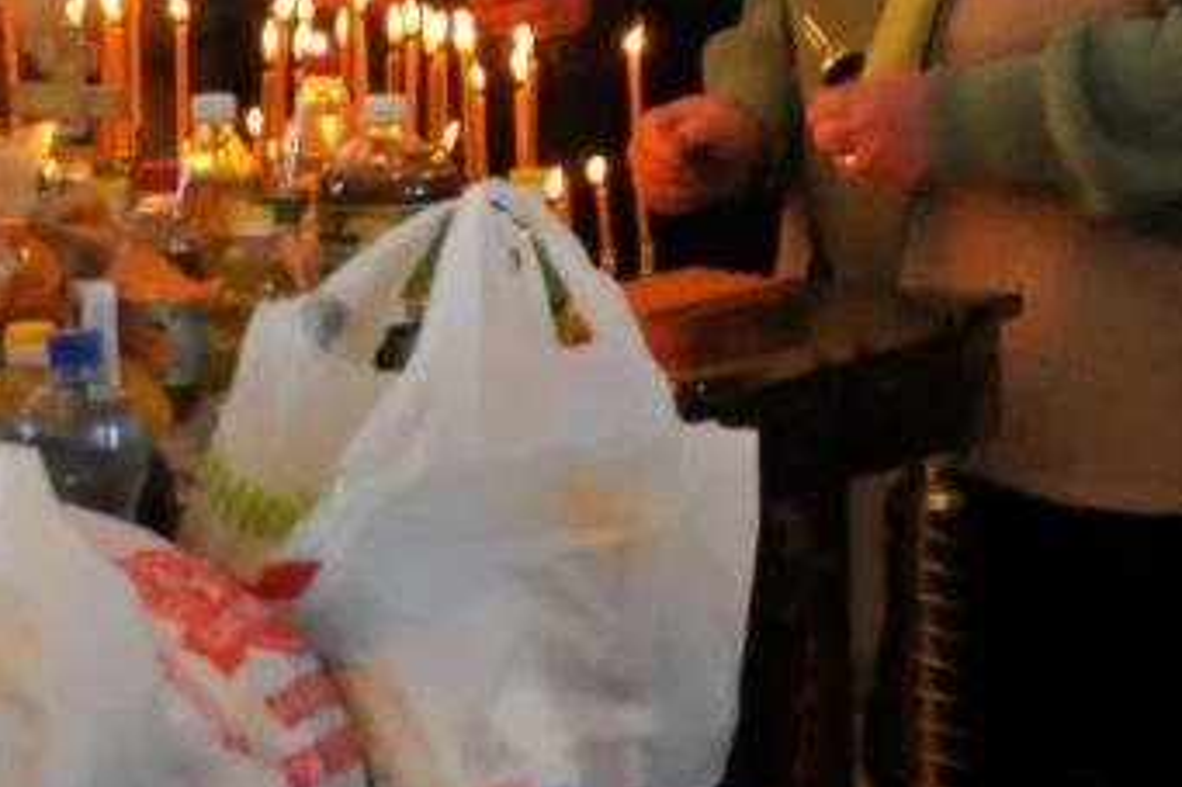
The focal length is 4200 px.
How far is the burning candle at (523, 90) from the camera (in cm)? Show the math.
Opposite edges: (524, 26), (523, 172)
Real size ~ 11.9 cm
Size in the image = sqrt((524 - 523)**2 + (172 - 26)**2) = 146 px
Depth = focal length * real size / size in the image = 4200 * 11.9 / 146 = 342.3 cm
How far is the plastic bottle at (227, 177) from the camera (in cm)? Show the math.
Opposite edges: (207, 91), (230, 239)
Real size ~ 11.0 cm
Size in the image = sqrt((230 - 207)**2 + (239 - 91)**2) = 150 px
Depth = focal length * real size / size in the image = 4200 * 11.0 / 150 = 308.0 cm
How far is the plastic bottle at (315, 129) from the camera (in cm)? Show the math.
Opposite edges: (329, 73), (299, 185)
Real size ~ 8.7 cm
Size in the image = sqrt((329 - 299)**2 + (185 - 73)**2) = 116 px
Depth = focal length * real size / size in the image = 4200 * 8.7 / 116 = 315.0 cm
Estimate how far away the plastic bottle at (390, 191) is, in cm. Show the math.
Opposite edges: (314, 208), (451, 124)
Real size ~ 11.7 cm
Size in the image = sqrt((451 - 314)**2 + (208 - 124)**2) = 161 px
Depth = focal length * real size / size in the image = 4200 * 11.7 / 161 = 305.2 cm
